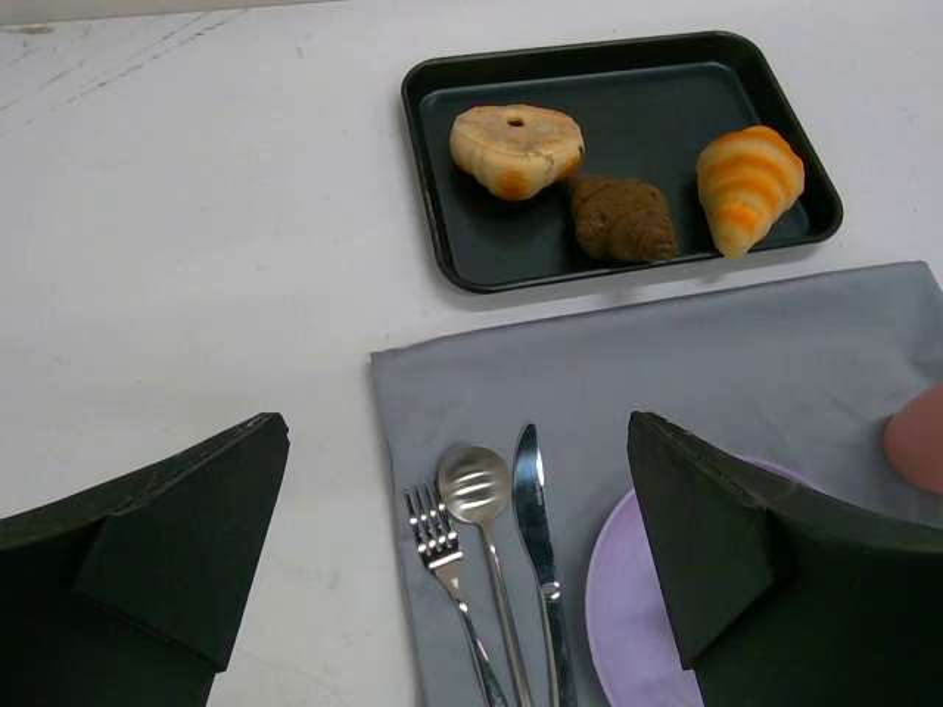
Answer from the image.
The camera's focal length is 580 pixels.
> open gripper how much for the bread at column 516, row 148, in cm? Round it.
10 cm wide.
> Any idea how wide the brown pastry at column 621, row 214 is, in cm? Round it.
About 7 cm across.
> Width across the orange croissant, please. [cm] Round it.
I'd estimate 9 cm.
> Tell me how far into the scene the bread at column 516, row 148 sits, measured from the camera. [cm] Round it.
The camera is 43 cm from the bread at column 516, row 148.
> Can you tell me which is farther away, the brown pastry at column 621, row 214 or the black tray?
That would be the black tray.
